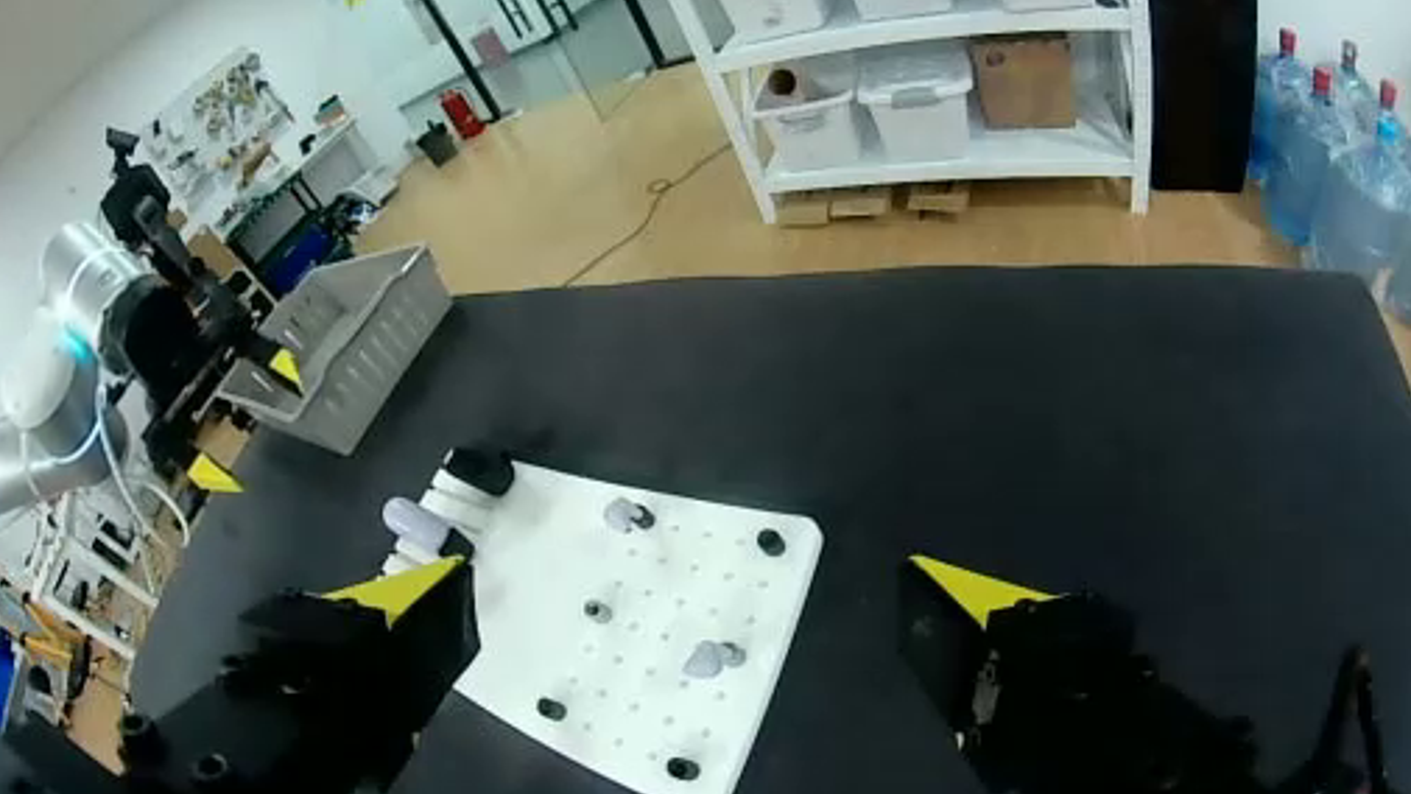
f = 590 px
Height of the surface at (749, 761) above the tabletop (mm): 0
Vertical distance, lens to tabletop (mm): 273
